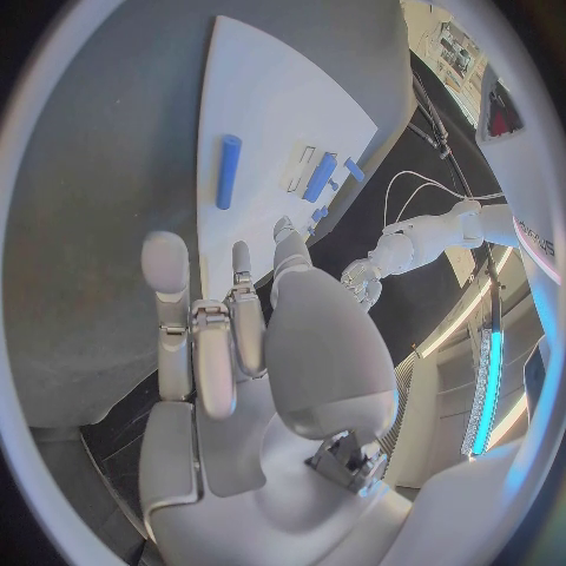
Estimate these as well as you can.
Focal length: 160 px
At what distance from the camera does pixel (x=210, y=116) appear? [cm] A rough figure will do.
7 centimetres
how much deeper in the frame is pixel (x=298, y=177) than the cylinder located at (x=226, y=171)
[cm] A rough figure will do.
8 centimetres
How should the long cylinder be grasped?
Around its middle, gently
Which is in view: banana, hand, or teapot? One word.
Hand
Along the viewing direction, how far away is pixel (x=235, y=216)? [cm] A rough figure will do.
17 centimetres
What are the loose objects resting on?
A white board
